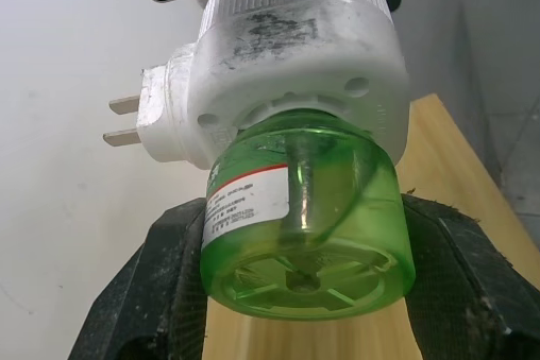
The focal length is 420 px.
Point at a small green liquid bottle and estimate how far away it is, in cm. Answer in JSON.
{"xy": [305, 236], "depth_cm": 6.7}
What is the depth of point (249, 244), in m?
0.070
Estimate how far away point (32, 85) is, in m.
0.360
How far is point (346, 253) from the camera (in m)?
0.069
